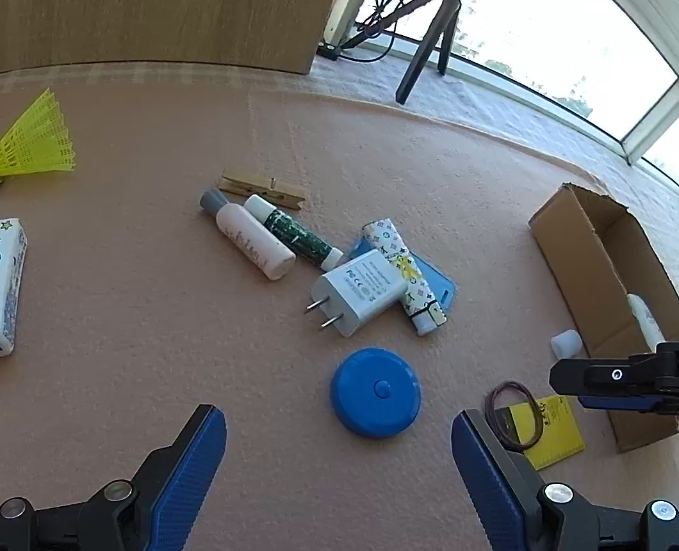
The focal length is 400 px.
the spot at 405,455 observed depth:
185 millimetres
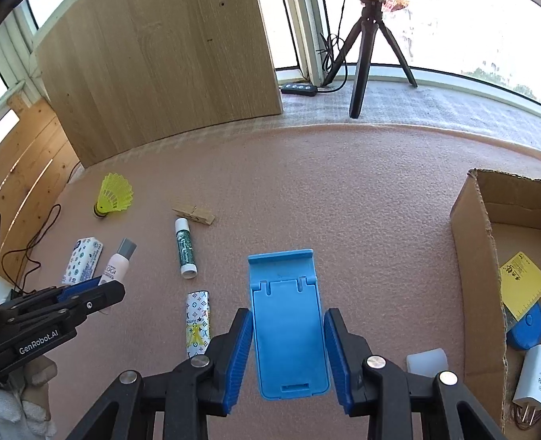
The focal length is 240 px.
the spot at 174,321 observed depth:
204 millimetres
